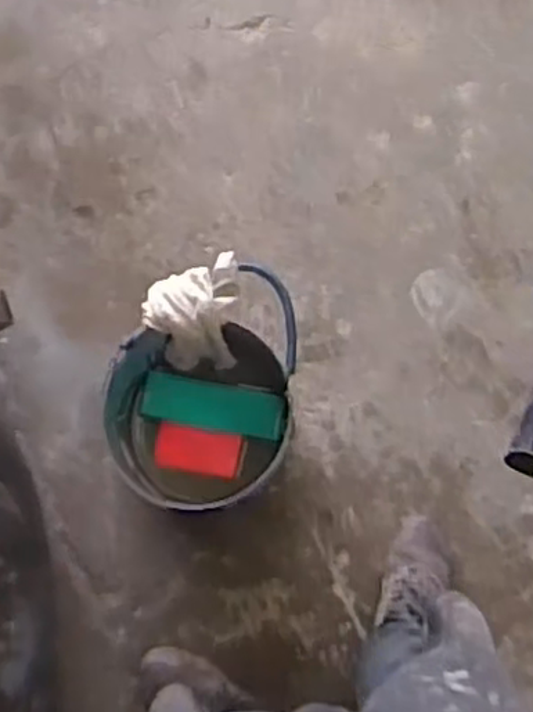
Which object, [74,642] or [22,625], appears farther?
[74,642]

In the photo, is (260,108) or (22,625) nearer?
(22,625)

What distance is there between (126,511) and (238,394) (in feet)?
1.090

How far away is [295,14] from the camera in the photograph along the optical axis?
70.75 inches

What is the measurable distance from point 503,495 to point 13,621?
839 millimetres

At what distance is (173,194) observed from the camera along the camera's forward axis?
5.779ft

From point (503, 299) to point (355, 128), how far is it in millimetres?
448

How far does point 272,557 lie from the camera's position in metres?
1.683

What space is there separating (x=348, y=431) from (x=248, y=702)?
468 mm

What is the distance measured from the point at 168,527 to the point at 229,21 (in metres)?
1.009

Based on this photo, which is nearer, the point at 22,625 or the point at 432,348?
the point at 22,625

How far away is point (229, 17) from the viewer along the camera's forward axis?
5.915 ft

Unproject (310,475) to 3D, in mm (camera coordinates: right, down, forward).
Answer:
(84, 211, 1694)

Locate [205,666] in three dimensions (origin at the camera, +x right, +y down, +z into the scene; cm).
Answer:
(-9.8, 50.9, 162.2)

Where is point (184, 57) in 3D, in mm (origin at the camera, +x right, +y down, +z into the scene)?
(-174, -627, 1811)

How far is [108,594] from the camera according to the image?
1.663m

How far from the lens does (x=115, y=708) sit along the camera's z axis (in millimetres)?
1645

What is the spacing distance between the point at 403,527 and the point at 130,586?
0.493 meters

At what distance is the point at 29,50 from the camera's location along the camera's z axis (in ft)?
5.933

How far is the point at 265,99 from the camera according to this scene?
1.773m

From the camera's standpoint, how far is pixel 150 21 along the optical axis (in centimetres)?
182.0
